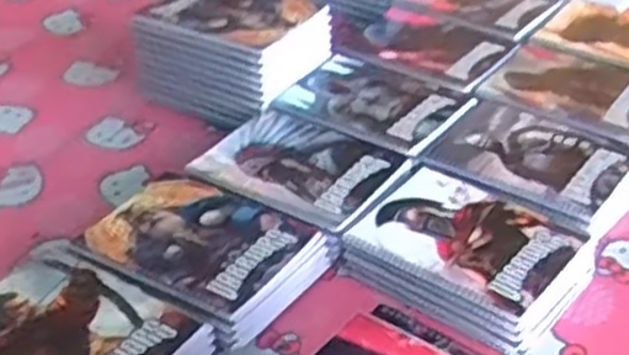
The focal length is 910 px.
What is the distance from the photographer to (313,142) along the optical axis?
1063mm

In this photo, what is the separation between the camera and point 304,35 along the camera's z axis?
118.8cm

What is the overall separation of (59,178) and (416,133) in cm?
43.1

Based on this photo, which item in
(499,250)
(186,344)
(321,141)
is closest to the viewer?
(186,344)

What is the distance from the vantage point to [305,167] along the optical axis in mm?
1017

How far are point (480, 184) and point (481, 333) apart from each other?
195 millimetres

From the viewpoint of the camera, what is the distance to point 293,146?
105.9 centimetres

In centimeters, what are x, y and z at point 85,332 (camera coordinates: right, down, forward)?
(-20.2, 13.6, 79.9)

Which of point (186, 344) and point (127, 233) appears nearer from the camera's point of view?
point (186, 344)

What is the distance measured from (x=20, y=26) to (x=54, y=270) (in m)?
0.703

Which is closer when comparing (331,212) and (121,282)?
(121,282)

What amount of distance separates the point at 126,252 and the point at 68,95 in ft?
1.459

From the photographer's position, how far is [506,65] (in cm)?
121.7

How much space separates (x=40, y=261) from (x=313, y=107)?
0.394 meters

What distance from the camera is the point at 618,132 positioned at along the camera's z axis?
1.104m

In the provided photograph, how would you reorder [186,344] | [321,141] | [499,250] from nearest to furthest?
[186,344] < [499,250] < [321,141]

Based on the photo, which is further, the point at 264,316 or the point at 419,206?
the point at 419,206

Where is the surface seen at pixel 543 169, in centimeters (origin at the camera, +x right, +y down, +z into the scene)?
(25.9, -0.8, 103.1)

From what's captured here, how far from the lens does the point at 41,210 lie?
106.5 cm

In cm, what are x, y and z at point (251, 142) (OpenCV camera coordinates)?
(-7.1, -3.9, 105.1)

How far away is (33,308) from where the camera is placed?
0.828 meters

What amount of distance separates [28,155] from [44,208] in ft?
0.332

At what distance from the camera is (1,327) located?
2.662ft
